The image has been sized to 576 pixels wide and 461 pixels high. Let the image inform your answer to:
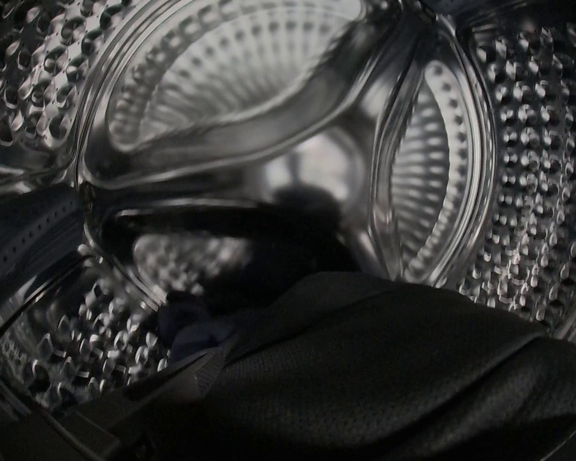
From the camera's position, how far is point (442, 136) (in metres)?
0.191

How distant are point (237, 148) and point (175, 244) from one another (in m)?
0.117

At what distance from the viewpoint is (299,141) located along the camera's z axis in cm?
16.2

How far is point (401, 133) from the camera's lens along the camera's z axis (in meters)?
0.174

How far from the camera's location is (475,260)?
8.25 inches

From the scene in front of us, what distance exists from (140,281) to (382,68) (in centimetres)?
34.4

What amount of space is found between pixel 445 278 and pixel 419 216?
103 millimetres

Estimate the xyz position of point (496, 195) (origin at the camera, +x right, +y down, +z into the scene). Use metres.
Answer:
(0.277, -0.056, 0.189)

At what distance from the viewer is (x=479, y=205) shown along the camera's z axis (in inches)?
7.89

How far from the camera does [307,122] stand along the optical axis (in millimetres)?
158

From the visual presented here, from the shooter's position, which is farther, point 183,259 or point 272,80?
point 183,259

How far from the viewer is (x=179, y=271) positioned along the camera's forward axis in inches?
8.50

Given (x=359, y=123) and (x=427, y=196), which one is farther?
(x=427, y=196)

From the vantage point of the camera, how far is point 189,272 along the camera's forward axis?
0.713 feet

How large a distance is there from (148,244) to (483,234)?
418 mm

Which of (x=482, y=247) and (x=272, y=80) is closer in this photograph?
(x=272, y=80)

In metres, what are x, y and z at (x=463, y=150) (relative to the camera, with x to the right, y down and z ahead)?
(0.217, -0.109, 0.193)

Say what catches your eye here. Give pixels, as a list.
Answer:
- perforated steel drum (534, 186)
